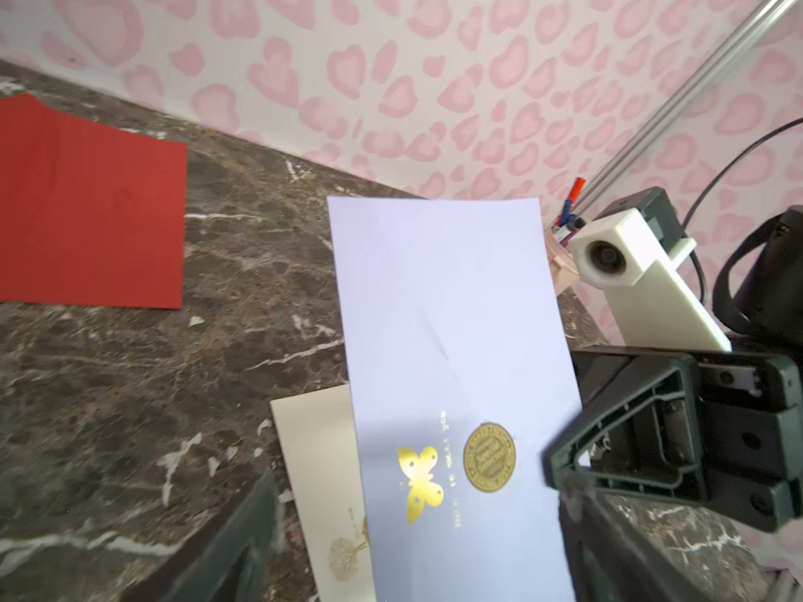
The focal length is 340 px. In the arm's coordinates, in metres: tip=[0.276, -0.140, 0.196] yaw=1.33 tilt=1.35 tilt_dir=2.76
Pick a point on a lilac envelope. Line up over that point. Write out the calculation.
Lilac envelope: at (456, 345)
Where the gripper would land: (249, 600)
Offset right in the picture ≈ 0.019 m
Offset up in the picture ≈ 0.058 m
Picture right, in the arm's axes = (cos(yaw), sin(yaw)) = (cos(1.33), sin(1.33)) = (0.238, 0.971)
Picture up, in the arm's axes = (-sin(yaw), cos(yaw)) = (-0.971, 0.238)
Move = offset right * picture right + offset up * picture up = 0.019 * (0.238, 0.971) + 0.058 * (-0.971, 0.238) = (-0.052, 0.032) m
New position = tip + move = (0.276, -0.140) + (-0.052, 0.032) = (0.224, -0.108) m
Length of the move = sqrt((-0.052)^2 + 0.032^2) = 0.061 m
Lined up already (within 0.02 m)? 0.061 >= 0.02, so no
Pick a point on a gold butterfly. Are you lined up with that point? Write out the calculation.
Gold butterfly: at (426, 492)
Where the gripper would land: (249, 600)
Offset right in the picture ≈ 0.023 m
Offset up in the picture ≈ 0.013 m
Picture right, in the arm's axes = (cos(yaw), sin(yaw)) = (cos(1.33), sin(1.33)) = (0.238, 0.971)
Picture up, in the arm's axes = (-sin(yaw), cos(yaw)) = (-0.971, 0.238)
Move = offset right * picture right + offset up * picture up = 0.023 * (0.238, 0.971) + 0.013 * (-0.971, 0.238) = (-0.007, 0.025) m
New position = tip + move = (0.276, -0.140) + (-0.007, 0.025) = (0.269, -0.115) m
Length of the move = sqrt((-0.007)^2 + 0.025^2) = 0.026 m
Lined up (within 0.02 m)? 0.026 >= 0.02, so no
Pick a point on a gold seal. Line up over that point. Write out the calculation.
Gold seal: at (490, 448)
Where the gripper would land: (249, 600)
Offset right in the picture ≈ 0.045 m
Offset up in the picture ≈ 0.029 m
Picture right, in the arm's axes = (cos(yaw), sin(yaw)) = (cos(1.33), sin(1.33)) = (0.238, 0.971)
Picture up, in the arm's axes = (-sin(yaw), cos(yaw)) = (-0.971, 0.238)
Move = offset right * picture right + offset up * picture up = 0.045 * (0.238, 0.971) + 0.029 * (-0.971, 0.238) = (-0.017, 0.051) m
New position = tip + move = (0.276, -0.140) + (-0.017, 0.051) = (0.259, -0.089) m
Length of the move = sqrt((-0.017)^2 + 0.051^2) = 0.054 m
Lined up already (within 0.02 m)? 0.054 >= 0.02, so no
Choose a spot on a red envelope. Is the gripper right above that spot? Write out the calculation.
Red envelope: at (64, 191)
Where the gripper would land: (249, 600)
Offset right in the picture ≈ -0.235 m
Offset up in the picture ≈ 0.228 m
Picture right, in the arm's axes = (cos(yaw), sin(yaw)) = (cos(1.33), sin(1.33)) = (0.238, 0.971)
Picture up, in the arm's axes = (-sin(yaw), cos(yaw)) = (-0.971, 0.238)
Move = offset right * picture right + offset up * picture up = -0.235 * (0.238, 0.971) + 0.228 * (-0.971, 0.238) = (-0.277, -0.174) m
New position = tip + move = (0.276, -0.140) + (-0.277, -0.174) = (-0.001, -0.314) m
Length of the move = sqrt((-0.277)^2 + (-0.174)^2) = 0.327 m
Lined up (within 0.02 m)? 0.327 >= 0.02, so no
